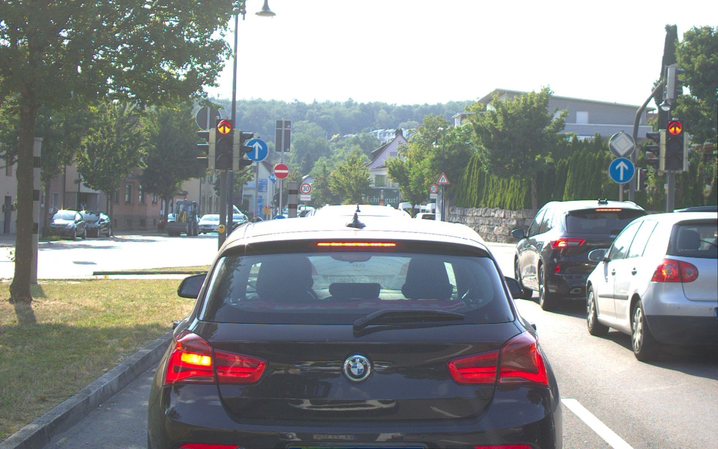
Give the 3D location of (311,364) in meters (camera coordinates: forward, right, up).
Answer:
(4.86, -0.17, -0.55)

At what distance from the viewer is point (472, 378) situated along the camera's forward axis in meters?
4.97

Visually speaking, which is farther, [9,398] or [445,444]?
[9,398]

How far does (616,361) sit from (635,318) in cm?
99

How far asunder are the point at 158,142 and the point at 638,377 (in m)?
68.1

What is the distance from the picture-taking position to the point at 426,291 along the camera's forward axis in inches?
228

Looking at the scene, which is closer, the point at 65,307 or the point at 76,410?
the point at 76,410

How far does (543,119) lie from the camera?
62.0 m

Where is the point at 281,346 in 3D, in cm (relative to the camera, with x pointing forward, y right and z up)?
(495, -29, -48)

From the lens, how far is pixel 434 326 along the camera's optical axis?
5.00 meters

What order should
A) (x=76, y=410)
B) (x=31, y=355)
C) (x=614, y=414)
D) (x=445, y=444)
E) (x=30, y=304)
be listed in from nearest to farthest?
(x=445, y=444), (x=76, y=410), (x=614, y=414), (x=31, y=355), (x=30, y=304)

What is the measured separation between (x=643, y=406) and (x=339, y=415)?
18.1 ft

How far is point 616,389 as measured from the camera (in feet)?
35.1

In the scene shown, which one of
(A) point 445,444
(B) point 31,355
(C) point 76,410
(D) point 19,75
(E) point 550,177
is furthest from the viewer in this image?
(E) point 550,177

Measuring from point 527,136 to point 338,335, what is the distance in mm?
56848

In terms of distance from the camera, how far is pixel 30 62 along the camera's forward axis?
53.9 feet

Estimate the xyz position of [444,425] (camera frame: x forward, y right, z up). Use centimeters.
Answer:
(490, 33, -78)

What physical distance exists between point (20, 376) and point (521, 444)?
6129 millimetres

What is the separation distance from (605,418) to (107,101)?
8928mm

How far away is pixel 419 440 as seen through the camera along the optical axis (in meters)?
4.71

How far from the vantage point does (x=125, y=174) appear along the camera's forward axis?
76967mm

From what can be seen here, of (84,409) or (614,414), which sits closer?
(84,409)

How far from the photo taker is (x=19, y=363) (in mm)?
11149
